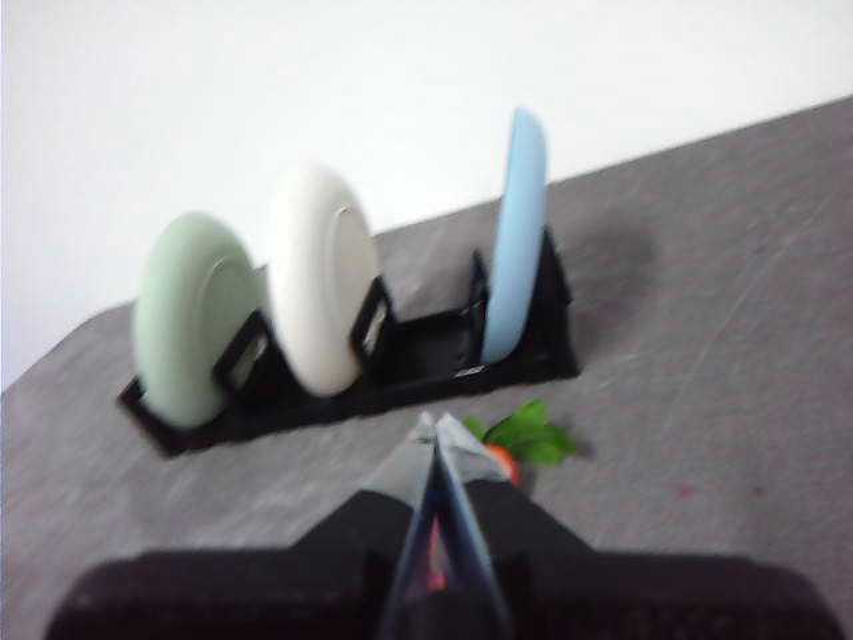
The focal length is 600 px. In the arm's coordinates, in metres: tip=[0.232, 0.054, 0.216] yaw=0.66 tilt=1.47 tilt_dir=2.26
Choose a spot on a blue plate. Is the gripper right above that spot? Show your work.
Blue plate: pixel (513, 266)
Going straight down, the gripper lands: below the image
Offset right in the image ≈ 0.029 m
Offset up in the image ≈ 0.254 m
Image right, in the arm's axes = (cos(yaw), sin(yaw)) = (cos(0.66), sin(0.66)) = (0.790, 0.613)
Image up, in the arm's axes = (-sin(yaw), cos(yaw)) = (-0.613, 0.790)
Move = offset right · image right + offset up · image up = 0.029 · (0.790, 0.613) + 0.254 · (-0.613, 0.790) = (-0.133, 0.218) m
Goal = tip + move = (0.232, 0.054) + (-0.133, 0.218) = (0.099, 0.272) m
Length of the move = √((-0.133)² + 0.218²) = 0.255 m
Lined up (within 0.02 m)? 0.255 ≥ 0.02, so no
